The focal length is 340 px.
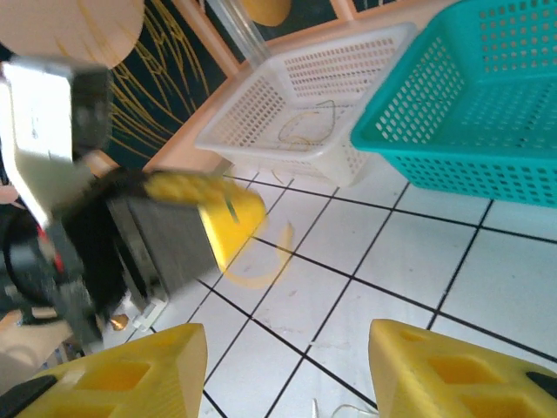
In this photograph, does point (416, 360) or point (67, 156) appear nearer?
point (416, 360)

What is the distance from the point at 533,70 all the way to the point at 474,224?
0.748 feet

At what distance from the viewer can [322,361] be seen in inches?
13.69

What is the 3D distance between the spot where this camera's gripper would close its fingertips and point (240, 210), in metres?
0.093

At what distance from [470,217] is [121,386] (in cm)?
37.1

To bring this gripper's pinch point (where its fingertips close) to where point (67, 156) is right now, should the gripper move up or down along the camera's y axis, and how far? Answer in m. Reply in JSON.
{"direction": "up", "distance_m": 0.060}

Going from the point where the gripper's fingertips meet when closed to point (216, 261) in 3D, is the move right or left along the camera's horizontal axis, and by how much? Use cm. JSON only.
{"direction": "left", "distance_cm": 3.4}

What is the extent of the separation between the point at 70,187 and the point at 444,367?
180mm

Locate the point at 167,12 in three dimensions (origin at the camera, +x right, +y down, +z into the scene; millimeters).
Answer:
(-217, -393, 669)

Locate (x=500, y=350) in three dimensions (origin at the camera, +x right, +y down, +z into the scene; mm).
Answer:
(178, 110, 272)

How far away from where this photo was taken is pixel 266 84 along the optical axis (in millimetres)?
707

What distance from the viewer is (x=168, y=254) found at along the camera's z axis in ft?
0.565

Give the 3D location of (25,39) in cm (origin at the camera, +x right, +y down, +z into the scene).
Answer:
(-40.3, -27.6, 54.4)

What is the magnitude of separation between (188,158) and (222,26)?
297 millimetres

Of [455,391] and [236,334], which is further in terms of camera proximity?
[236,334]

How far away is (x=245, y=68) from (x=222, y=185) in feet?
2.239

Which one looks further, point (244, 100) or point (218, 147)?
point (244, 100)

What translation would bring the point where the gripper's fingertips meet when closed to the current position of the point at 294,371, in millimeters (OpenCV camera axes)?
(15, 132, 266)

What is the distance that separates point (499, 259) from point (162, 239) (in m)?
0.302

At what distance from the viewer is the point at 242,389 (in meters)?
0.377

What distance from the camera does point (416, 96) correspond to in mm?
424

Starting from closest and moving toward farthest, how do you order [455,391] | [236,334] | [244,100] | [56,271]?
[455,391]
[56,271]
[236,334]
[244,100]

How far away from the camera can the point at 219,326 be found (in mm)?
457

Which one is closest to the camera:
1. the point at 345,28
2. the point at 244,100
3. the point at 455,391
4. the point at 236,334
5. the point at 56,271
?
the point at 455,391

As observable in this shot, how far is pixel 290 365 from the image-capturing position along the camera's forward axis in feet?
1.195

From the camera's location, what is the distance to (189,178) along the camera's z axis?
198 millimetres

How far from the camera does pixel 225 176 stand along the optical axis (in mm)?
715
